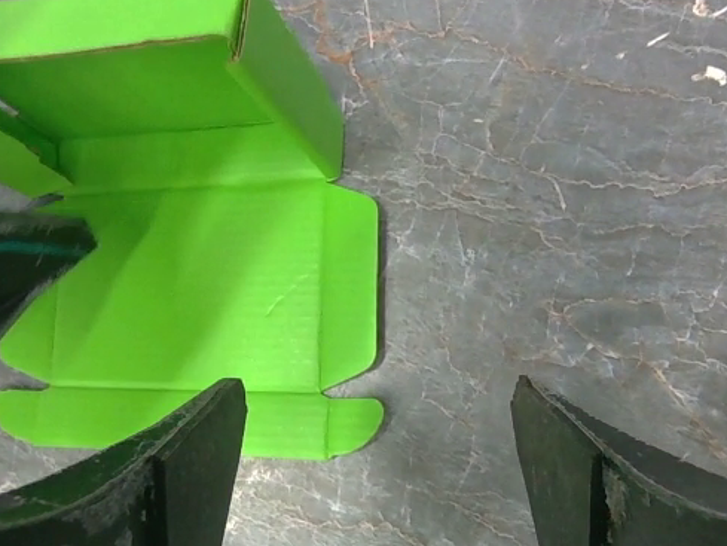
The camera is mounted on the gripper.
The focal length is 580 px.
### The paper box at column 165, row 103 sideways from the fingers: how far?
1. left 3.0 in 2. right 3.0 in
1

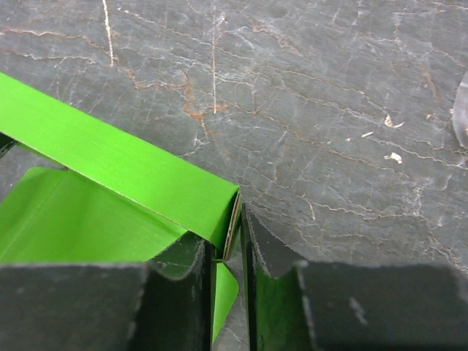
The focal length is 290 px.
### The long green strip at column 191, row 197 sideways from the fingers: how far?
left 0.5 in

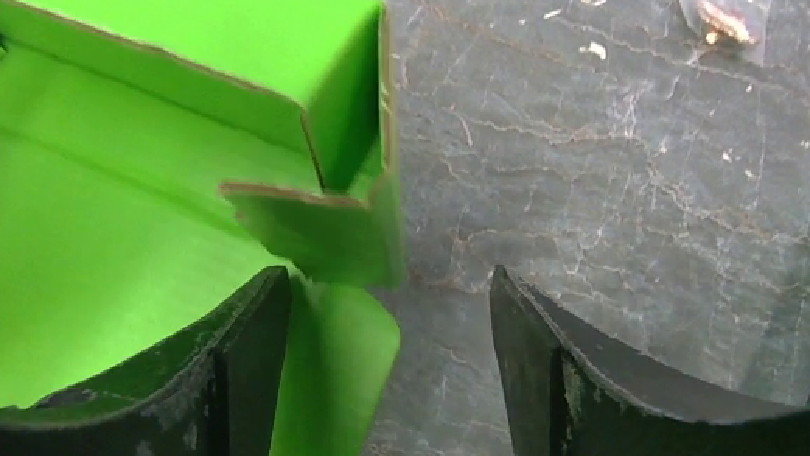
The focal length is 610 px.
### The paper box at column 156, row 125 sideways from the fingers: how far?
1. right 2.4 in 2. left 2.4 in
2

